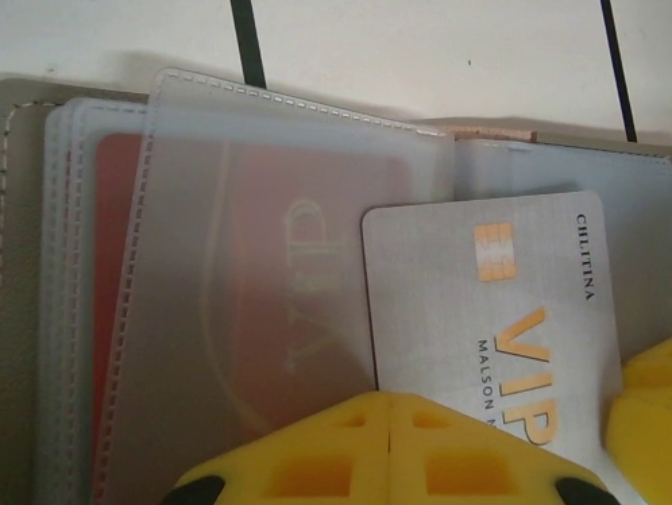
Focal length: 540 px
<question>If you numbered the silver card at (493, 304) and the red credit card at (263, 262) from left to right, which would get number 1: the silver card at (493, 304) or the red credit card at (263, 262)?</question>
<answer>The red credit card</answer>
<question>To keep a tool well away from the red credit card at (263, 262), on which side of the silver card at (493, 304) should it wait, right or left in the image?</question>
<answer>Right</answer>
